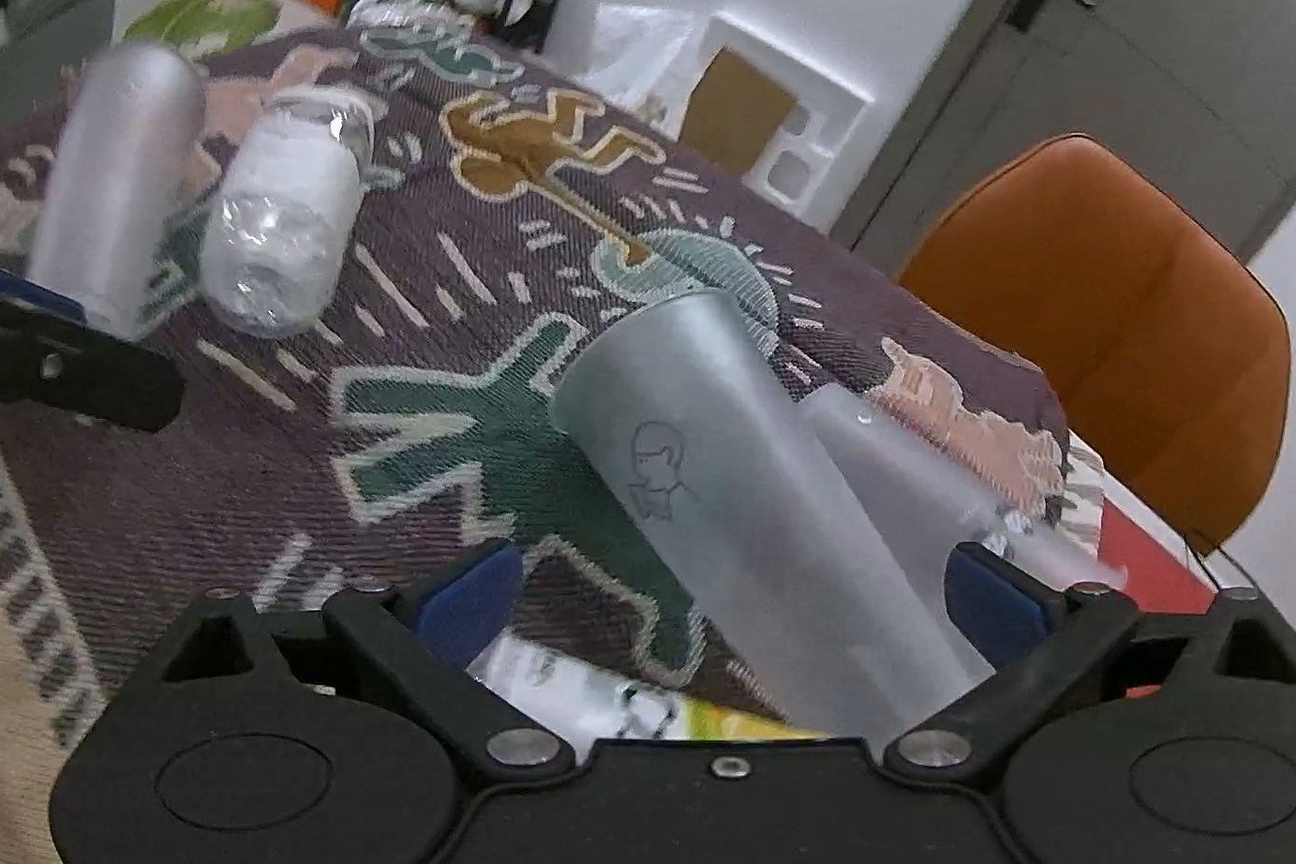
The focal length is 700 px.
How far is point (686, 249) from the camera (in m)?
0.401
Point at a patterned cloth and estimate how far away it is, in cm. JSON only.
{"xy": [390, 439], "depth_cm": 24.6}
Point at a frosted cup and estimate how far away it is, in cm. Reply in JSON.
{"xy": [676, 409], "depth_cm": 23.3}
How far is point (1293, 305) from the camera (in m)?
1.039
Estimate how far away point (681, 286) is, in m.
0.379
